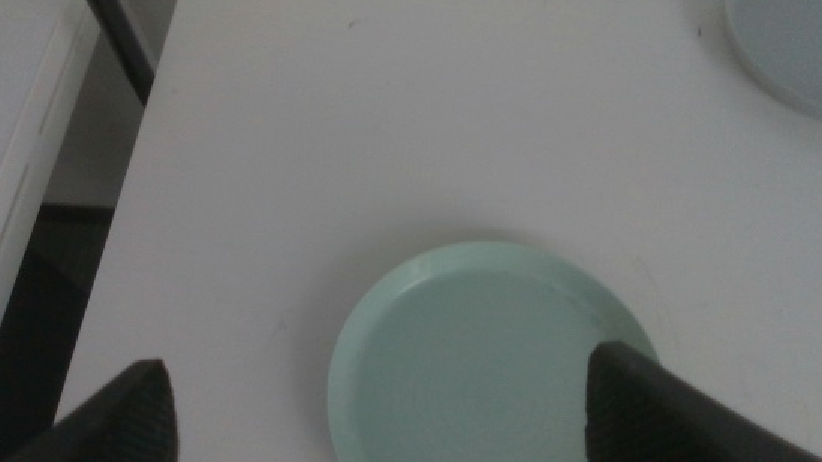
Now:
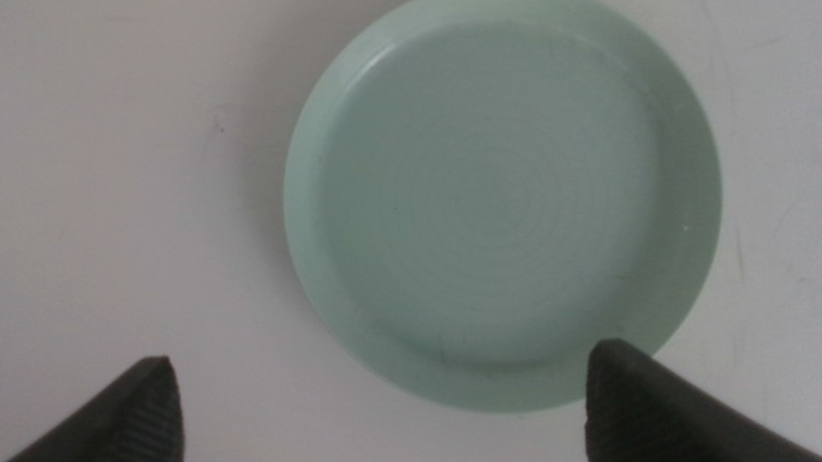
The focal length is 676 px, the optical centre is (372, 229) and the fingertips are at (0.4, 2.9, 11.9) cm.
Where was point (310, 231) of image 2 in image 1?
[345, 409]
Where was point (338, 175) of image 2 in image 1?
[371, 368]
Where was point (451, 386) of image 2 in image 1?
out of view
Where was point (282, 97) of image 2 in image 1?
[334, 308]
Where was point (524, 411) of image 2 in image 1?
out of view
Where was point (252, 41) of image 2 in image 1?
[318, 267]
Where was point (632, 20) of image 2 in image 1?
[596, 277]
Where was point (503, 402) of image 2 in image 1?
out of view
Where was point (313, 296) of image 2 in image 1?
[343, 460]
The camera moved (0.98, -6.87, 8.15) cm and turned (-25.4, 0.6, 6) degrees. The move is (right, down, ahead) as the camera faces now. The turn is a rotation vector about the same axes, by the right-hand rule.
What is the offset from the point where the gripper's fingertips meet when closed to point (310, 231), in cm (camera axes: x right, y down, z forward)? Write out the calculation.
In image 1: (345, 409)
Lens distortion: small
Corrected for the turn = (345, 409) rotated by (25.4, -0.6, -6) degrees = (341, 107)
Disparity in y = 107 − 231 = -124 px
Pixels from centre = 107 − 229 = -122 px
Depth = (focal length × move down − pixels from centre × move ahead) ÷ disparity = (676 × (-6.87) − (-122) × 8.15) ÷ (-124) = (-4644.12 − (-994.3)) ÷ (-124) = -3649.82 ÷ (-124) = 29.4 cm
Right of the camera = (x − centre x) × depth ÷ focal length = (310 − 372) × 29.4 ÷ 676 = -2.7 cm
Down from the camera = (y − centre y) × depth ÷ focal length = (231 − 229) × 29.4 ÷ 676 = 0.1 cm
Offset = (right, down, depth) − fingertips = (-2.7, 0.1, 29.4) − (0.4, 2.9, 11.9) = (-3.1, -2.8, 17.5) cm
Is that point where the fingertips would close? no
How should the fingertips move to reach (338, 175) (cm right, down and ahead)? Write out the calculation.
In image 1: (371, 368)
Lens distortion: small
Corrected for the turn = (371, 368) rotated by (25.4, -0.6, -6) degrees = (362, 63)
Disparity in y = 63 − 175 = -112 px
Pixels from centre = 63 − 229 = -166 px
Depth = (focal length × move down − pixels from centre × move ahead) ÷ disparity = (676 × (-6.87) − (-166) × 8.15) ÷ (-112) = (-4644.12 − (-1352.9)) ÷ (-112) = -3291.22 ÷ (-112) = 29.4 cm
Right of the camera = (x − centre x) × depth ÷ focal length = (338 − 372) × 29.4 ÷ 676 = -1.5 cm
Down from the camera = (y − centre y) × depth ÷ focal length = (175 − 229) × 29.4 ÷ 676 = -2.3 cm
Offset = (right, down, depth) − fingertips = (-1.5, -2.3, 29.4) − (0.4, 2.9, 11.9) = (-1.9, -5.2, 17.5) cm
Is that point where the fingertips would close? no
